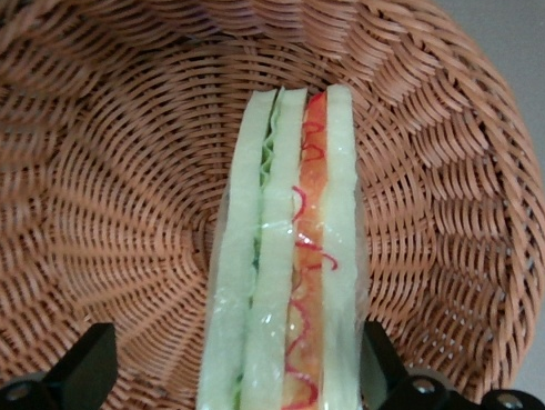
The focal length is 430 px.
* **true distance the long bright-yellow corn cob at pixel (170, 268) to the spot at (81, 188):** can't see any long bright-yellow corn cob
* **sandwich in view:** yes
